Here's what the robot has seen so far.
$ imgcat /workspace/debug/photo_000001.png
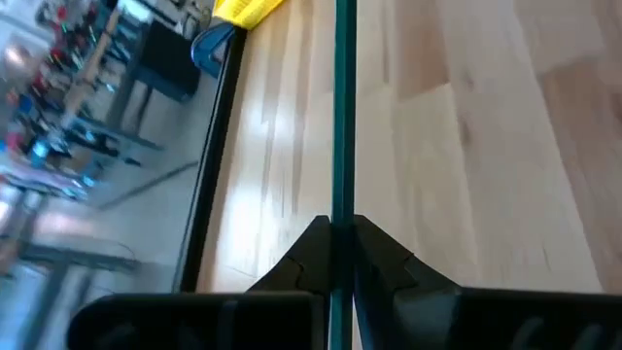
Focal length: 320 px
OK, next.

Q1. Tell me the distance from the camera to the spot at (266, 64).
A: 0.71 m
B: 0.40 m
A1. B

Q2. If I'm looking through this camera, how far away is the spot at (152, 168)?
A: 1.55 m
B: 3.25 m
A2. B

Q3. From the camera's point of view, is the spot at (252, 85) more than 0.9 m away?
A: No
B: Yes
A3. A

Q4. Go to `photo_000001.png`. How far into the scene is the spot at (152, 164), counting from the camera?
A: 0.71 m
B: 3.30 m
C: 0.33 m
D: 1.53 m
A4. B

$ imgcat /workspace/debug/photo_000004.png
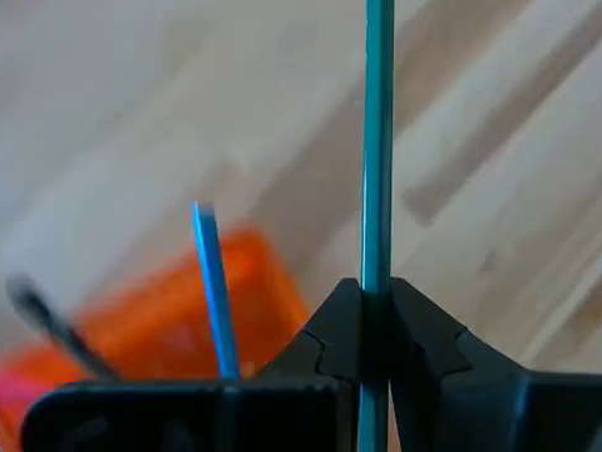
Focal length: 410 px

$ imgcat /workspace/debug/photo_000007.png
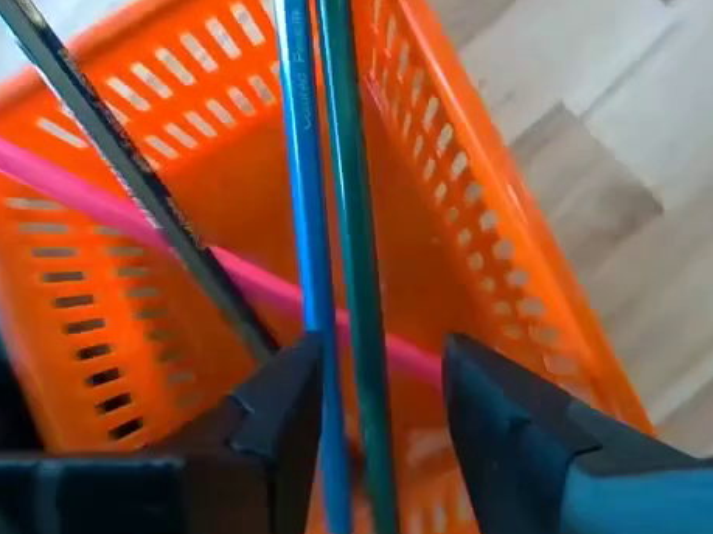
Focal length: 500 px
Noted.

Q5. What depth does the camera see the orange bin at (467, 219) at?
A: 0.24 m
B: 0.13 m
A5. B

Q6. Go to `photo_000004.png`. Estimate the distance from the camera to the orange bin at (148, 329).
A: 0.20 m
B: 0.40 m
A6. A

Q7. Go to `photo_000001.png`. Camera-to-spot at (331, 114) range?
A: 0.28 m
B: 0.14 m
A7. A

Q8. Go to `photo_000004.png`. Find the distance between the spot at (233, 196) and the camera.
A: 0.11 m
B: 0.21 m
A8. B

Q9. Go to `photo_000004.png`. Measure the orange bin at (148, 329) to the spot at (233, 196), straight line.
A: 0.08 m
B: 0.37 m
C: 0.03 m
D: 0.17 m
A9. A

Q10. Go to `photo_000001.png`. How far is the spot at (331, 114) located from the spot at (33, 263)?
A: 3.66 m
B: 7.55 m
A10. A

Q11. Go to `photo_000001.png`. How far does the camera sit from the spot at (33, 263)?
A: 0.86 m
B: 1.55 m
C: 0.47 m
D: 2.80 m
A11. D

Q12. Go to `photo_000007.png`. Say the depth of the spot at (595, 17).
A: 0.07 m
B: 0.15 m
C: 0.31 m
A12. B

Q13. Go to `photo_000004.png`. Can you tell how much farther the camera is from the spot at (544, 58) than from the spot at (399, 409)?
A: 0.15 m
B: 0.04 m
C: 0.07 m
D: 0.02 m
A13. A

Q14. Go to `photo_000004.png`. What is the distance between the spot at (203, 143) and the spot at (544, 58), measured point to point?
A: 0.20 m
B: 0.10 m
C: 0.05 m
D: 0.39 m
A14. A

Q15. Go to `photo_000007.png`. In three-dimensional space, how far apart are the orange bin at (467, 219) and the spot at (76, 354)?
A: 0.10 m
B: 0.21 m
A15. A

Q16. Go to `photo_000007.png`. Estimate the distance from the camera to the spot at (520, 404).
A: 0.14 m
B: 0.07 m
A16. B

